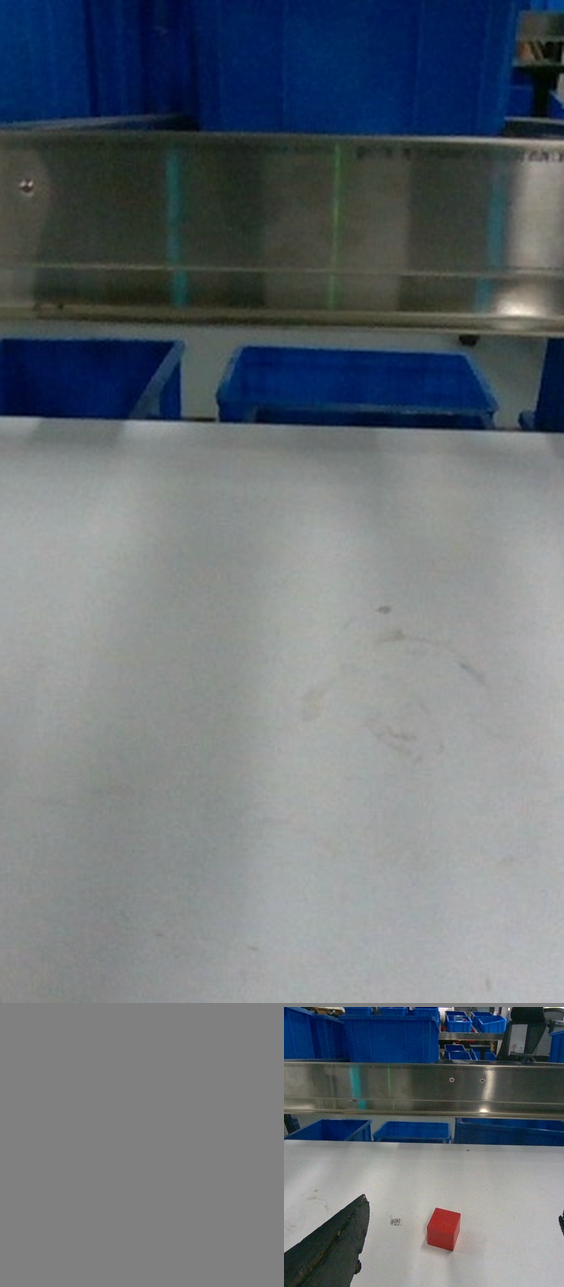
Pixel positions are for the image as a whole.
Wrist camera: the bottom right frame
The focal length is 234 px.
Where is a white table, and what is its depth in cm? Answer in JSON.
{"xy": [515, 1182], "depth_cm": 42.3}
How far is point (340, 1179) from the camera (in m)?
0.426
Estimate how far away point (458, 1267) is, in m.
0.279
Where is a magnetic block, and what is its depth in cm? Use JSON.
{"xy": [443, 1228], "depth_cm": 28.7}
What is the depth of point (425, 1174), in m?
0.438
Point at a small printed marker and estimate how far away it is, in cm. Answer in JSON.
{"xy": [394, 1221], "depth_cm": 33.8}
